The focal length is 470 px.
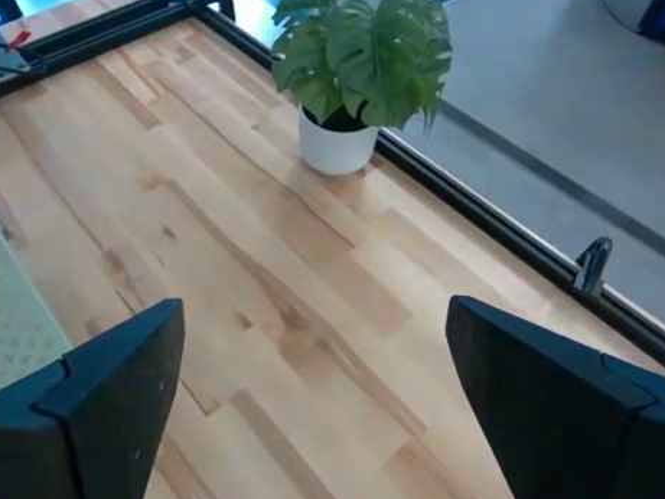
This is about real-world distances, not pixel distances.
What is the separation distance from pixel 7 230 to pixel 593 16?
2.872m

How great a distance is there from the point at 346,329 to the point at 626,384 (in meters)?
0.405

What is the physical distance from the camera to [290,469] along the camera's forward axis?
395 mm

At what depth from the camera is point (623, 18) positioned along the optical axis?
2497mm

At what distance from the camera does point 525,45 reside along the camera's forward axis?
2329 millimetres

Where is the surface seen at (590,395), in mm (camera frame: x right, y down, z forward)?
(37, 21, 71)

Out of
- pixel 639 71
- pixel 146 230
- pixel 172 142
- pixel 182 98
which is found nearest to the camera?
pixel 146 230

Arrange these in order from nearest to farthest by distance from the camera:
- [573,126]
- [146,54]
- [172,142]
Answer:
[172,142] → [146,54] → [573,126]

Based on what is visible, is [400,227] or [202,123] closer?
[400,227]

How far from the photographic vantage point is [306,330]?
46.7 cm

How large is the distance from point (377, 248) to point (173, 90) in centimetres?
38.6

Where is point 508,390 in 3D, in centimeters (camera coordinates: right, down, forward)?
(3.2, 2.6, 9.0)

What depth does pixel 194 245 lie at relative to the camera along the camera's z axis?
51.2 cm

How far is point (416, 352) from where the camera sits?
0.464 meters

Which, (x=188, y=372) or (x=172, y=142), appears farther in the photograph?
(x=172, y=142)

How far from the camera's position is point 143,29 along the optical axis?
728mm

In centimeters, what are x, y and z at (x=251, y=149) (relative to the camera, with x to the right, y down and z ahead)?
(-10.6, -13.1, 60.3)

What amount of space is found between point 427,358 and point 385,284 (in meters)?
0.086

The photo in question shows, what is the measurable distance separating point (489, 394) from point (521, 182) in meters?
1.860

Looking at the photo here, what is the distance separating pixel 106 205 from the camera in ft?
1.754

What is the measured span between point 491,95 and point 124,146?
6.108ft

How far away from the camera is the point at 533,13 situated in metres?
2.501

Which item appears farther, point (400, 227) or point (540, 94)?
point (540, 94)
